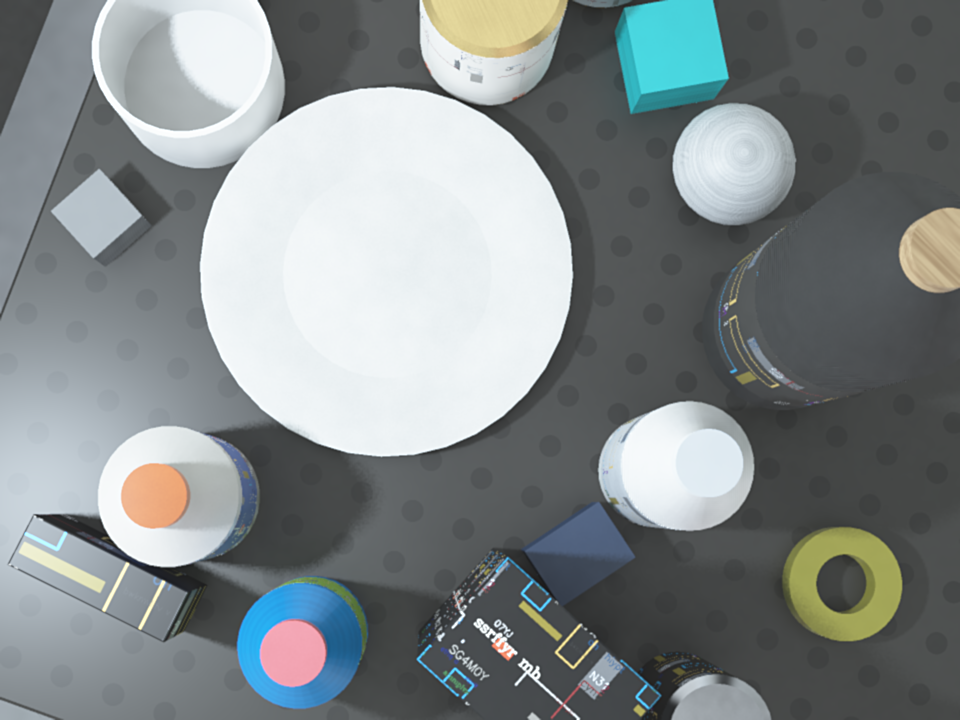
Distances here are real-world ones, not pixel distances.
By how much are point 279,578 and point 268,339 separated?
0.424 feet

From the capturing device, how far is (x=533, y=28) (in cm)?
85.5

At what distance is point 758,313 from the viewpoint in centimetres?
79.8

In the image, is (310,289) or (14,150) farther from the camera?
(14,150)

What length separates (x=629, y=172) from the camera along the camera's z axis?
963 millimetres

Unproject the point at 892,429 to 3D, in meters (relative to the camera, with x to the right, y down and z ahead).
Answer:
(0.227, 0.038, 0.955)

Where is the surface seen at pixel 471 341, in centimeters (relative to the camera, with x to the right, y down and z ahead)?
(-0.5, -1.0, 94.7)

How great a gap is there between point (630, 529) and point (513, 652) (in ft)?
0.64

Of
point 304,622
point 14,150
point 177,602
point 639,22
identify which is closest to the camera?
point 304,622

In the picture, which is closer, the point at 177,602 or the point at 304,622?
the point at 304,622

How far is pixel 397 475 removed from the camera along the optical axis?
94.5cm

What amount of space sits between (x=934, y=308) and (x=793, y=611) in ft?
0.99

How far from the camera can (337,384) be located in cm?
94.0

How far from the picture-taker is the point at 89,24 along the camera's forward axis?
1803mm

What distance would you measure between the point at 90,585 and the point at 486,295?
262 mm

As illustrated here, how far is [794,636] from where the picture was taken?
3.098 feet

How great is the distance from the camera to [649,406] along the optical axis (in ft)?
3.12
